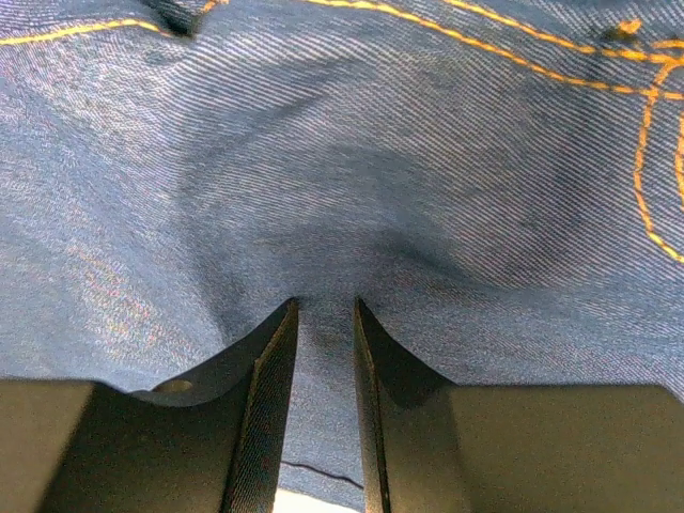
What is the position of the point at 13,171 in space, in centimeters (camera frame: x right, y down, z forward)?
(-12.0, -3.3, 15.1)

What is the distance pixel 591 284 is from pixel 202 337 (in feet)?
0.461

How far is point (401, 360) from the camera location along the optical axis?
9.1 centimetres

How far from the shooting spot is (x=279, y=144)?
0.116 m

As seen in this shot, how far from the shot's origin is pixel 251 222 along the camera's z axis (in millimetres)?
134

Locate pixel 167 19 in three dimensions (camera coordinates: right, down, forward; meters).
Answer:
(-0.046, -0.063, 0.108)

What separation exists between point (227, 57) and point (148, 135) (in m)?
0.039

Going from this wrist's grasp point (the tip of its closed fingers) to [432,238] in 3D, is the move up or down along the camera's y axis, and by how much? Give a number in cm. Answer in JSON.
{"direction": "up", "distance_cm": 2.3}

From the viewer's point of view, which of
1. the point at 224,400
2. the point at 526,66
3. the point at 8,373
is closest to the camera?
the point at 224,400

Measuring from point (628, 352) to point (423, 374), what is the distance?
7.9 cm

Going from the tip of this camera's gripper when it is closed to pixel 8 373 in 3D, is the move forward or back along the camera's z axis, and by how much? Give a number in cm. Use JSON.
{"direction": "forward", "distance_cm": 9.1}

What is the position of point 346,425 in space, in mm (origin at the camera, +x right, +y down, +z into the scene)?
(2, 69, 176)

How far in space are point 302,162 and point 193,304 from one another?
78mm

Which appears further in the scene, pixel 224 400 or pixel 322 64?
pixel 322 64

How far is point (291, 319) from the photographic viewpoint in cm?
13.0

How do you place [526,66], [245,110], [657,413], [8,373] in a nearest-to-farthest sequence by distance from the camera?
[657,413]
[526,66]
[245,110]
[8,373]

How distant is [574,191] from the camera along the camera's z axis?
10.1 centimetres

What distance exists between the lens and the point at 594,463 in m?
0.030

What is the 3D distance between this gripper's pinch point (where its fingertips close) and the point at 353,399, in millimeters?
42

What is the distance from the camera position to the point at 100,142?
0.133 m

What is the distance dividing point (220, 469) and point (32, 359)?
0.729ft

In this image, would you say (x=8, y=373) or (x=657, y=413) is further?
(x=8, y=373)

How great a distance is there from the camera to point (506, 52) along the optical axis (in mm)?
91

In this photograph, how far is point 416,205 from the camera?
11.4 cm

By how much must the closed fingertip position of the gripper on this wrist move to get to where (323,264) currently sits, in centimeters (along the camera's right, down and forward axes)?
(0.0, -1.6, -1.5)

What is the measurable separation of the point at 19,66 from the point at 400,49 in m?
0.116

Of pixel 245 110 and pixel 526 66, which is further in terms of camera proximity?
pixel 245 110
